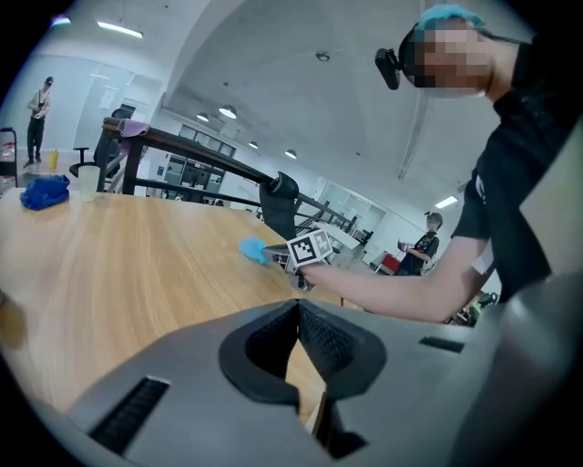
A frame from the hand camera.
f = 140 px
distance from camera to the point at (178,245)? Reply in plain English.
In camera coordinates, the point at (178,245) has a depth of 311 mm.
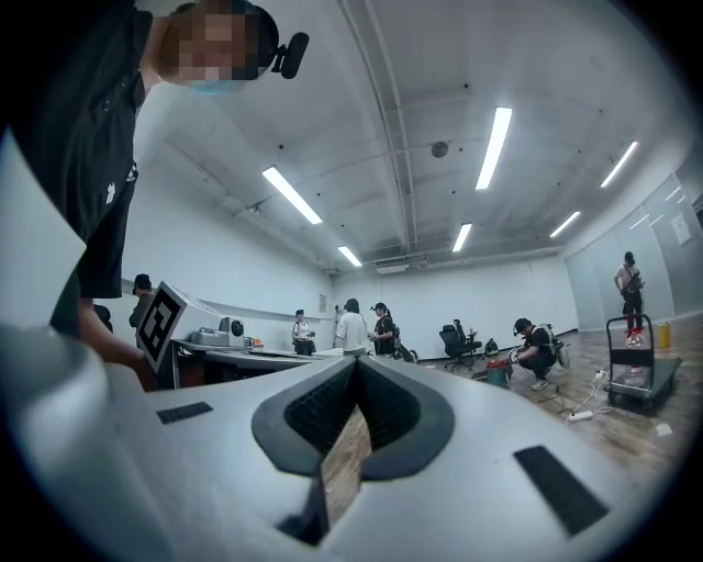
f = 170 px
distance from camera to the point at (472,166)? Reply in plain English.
In camera coordinates, the point at (472,166) has a depth of 2351 mm.
